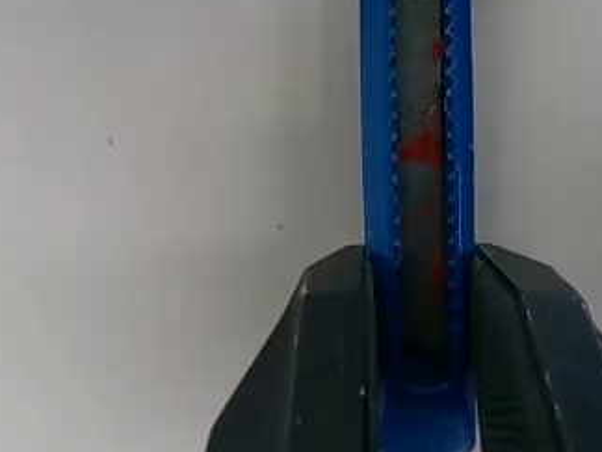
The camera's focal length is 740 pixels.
Prompt: Depth of the spot at [292, 121] from the viewer? Use mm. Leave out the unit.
Response: 113

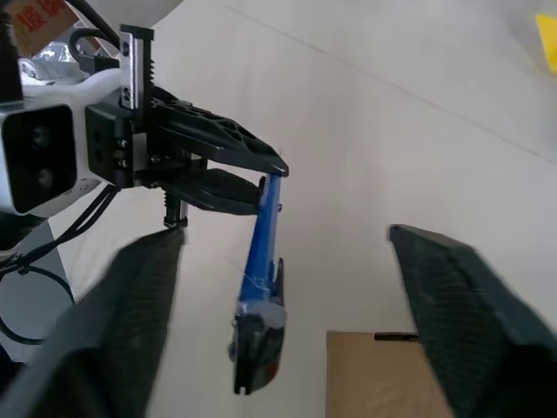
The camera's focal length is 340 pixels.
Prompt: Depth of the spot at [269, 358] from the viewer? Use mm. Leave out the unit.
Response: 86

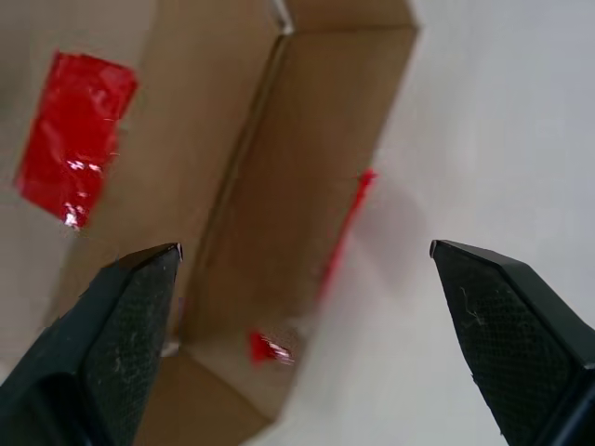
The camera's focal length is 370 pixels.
Prompt: Depth of the spot at [491, 284] from the viewer? Use mm. Leave out the unit.
Response: 74

